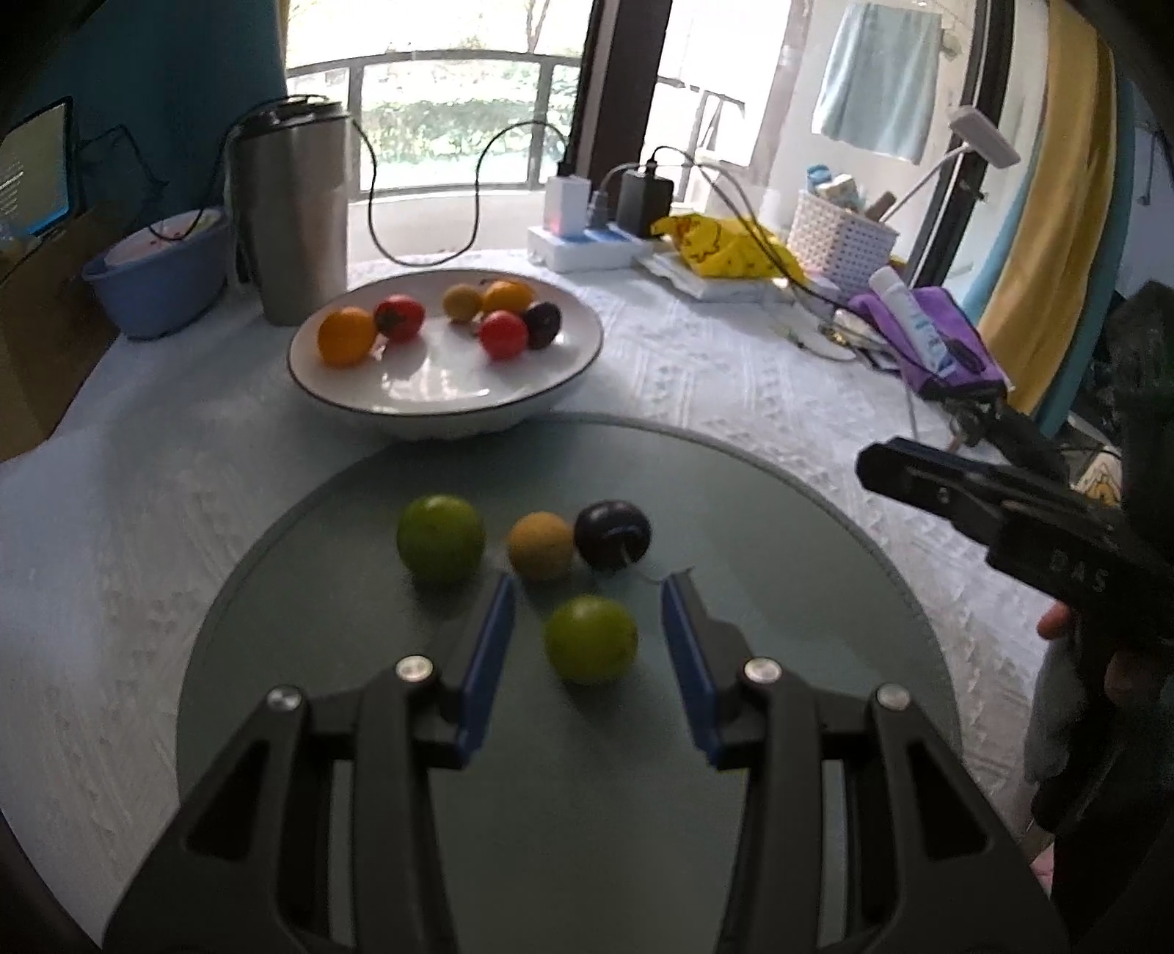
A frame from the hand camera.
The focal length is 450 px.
How much jaw opening does the small red tomato at (503, 332) require? around 2.6 centimetres
the depth at the white basket? around 37.7 centimetres
From the camera, how far is the white plate at (438, 385)? around 22.9 centimetres
